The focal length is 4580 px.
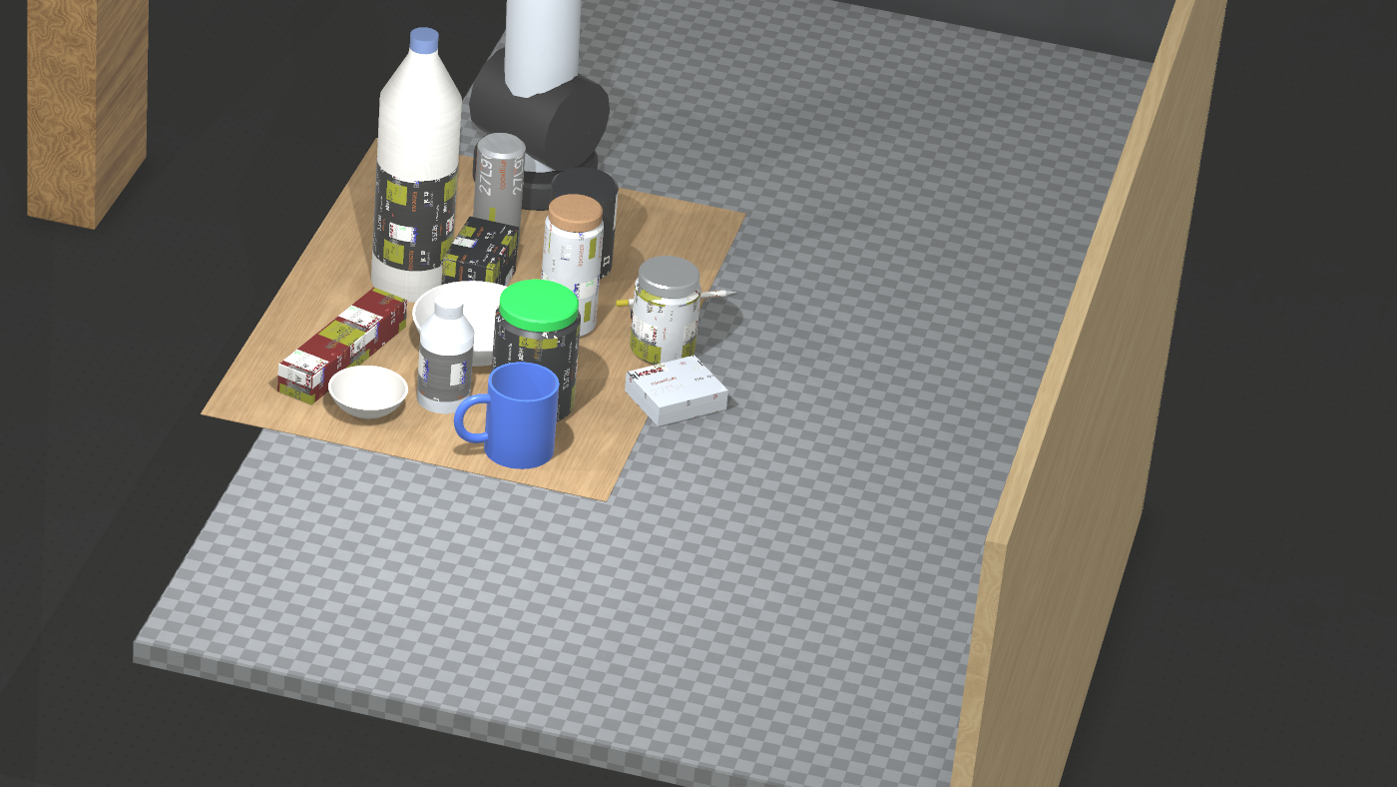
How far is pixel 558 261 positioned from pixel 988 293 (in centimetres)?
51.8

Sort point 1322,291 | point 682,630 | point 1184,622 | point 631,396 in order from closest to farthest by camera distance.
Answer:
point 682,630, point 631,396, point 1184,622, point 1322,291

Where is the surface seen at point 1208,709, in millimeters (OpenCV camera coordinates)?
(627, 388, 5623)

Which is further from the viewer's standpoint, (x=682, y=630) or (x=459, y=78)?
(x=459, y=78)

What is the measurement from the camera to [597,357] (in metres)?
4.95

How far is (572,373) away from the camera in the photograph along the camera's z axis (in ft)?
15.80

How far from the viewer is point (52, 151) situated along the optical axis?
626.3cm

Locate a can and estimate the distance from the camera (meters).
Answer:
(499, 179), 5.040 meters

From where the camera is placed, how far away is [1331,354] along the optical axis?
6.32 m

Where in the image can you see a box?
(341, 345)

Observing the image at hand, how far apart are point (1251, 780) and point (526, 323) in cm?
125.5

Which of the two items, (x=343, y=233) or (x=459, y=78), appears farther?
(x=459, y=78)

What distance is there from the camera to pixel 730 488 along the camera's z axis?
15.641ft

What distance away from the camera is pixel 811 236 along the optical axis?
5193 mm

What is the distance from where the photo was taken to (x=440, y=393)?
15.821 ft

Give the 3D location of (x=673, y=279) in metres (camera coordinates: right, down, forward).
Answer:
(-0.027, -0.122, 4.902)

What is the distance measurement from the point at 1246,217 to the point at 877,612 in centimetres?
213.6

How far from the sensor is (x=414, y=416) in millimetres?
4828

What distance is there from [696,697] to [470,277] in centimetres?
71.1
